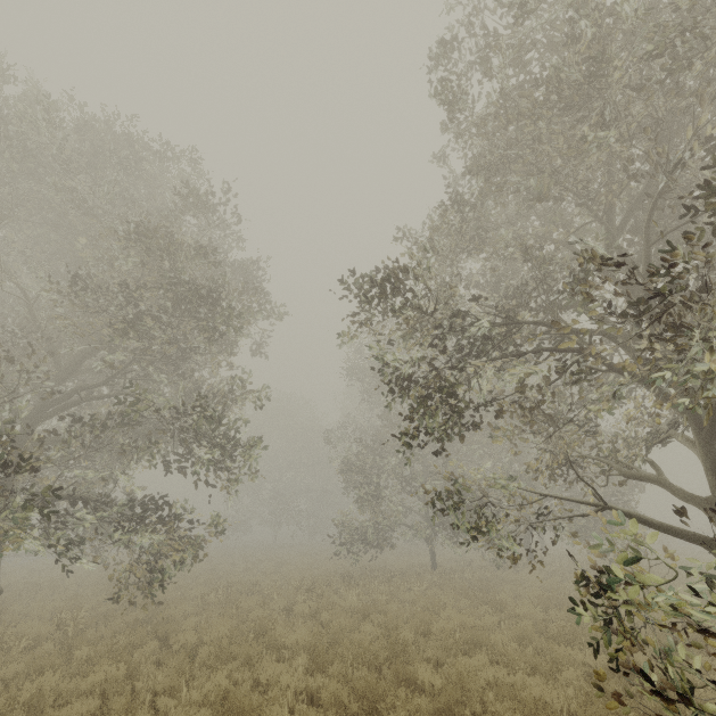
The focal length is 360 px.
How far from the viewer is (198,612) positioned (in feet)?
37.9

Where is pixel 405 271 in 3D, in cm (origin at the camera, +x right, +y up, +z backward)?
(71, 127, -533)

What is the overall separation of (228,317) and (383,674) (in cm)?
835

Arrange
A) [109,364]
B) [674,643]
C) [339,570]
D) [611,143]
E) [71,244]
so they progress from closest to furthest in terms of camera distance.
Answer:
[674,643] < [611,143] < [109,364] < [71,244] < [339,570]

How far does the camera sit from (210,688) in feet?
19.6

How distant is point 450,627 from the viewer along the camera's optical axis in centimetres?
904

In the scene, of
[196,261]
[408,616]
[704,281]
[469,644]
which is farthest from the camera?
[408,616]

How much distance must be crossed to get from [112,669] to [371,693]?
4.54 meters

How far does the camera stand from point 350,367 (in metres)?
21.4

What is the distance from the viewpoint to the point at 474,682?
6249mm

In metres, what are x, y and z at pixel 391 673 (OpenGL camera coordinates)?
(0.58, -5.50, -6.37)

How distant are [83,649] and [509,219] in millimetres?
13812

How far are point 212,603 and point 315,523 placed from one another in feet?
95.9

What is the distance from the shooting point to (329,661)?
748 centimetres

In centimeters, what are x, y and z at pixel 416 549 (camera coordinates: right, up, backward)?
(489, -1602, -3055)

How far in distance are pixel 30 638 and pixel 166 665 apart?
4.08m

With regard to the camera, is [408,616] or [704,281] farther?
[408,616]

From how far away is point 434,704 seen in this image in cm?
553

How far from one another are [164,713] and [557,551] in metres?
27.6

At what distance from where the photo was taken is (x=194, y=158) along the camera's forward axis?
37.6ft

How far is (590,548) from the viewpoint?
3.06 m

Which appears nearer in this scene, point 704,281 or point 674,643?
point 674,643

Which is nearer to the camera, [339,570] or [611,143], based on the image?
[611,143]
